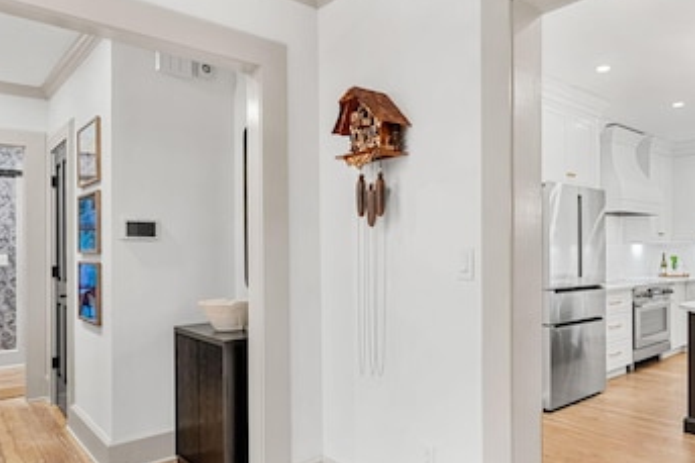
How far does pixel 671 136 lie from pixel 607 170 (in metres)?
1.62

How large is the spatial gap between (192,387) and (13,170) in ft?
16.4

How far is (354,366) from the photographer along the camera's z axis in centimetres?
276

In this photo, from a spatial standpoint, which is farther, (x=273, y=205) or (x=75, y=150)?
(x=75, y=150)

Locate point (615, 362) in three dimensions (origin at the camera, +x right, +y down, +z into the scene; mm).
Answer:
(2624, 1282, 5107)

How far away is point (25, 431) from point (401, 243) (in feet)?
11.4

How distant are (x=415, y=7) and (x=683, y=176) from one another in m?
5.92

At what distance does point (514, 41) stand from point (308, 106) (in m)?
1.28

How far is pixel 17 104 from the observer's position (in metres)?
5.25

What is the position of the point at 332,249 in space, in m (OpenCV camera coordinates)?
(-0.06, 0.10, 2.91)

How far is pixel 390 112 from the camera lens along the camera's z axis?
239cm

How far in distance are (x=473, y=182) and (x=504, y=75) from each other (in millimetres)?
405

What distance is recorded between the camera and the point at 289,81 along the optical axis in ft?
9.57

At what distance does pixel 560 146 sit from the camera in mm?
4683

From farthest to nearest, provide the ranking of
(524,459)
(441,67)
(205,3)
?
(205,3) → (441,67) → (524,459)

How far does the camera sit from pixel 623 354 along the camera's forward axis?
17.1ft

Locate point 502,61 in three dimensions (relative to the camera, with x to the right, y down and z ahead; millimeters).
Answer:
(558, -604, 1961)

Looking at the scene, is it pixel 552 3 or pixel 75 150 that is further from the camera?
pixel 75 150

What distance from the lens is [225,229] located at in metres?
3.94

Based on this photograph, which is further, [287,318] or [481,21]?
[287,318]

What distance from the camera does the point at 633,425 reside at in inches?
148

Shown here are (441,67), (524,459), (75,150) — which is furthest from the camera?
(75,150)

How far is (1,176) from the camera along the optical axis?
7140 millimetres
